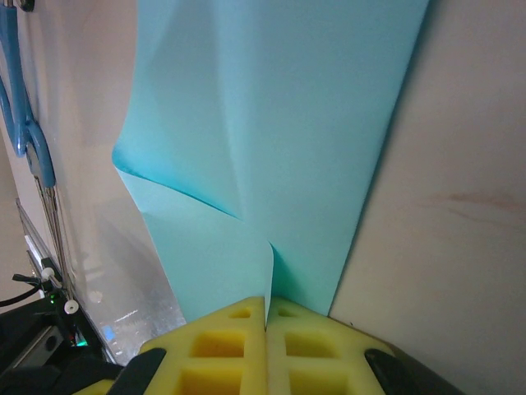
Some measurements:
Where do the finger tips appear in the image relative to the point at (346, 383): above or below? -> In the image, the finger tips are above the point at (346, 383).
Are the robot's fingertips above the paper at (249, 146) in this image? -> No.
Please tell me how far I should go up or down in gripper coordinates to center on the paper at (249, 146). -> Move the gripper 4.7 cm up.
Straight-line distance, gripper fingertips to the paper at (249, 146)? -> 4.8 cm in a straight line.
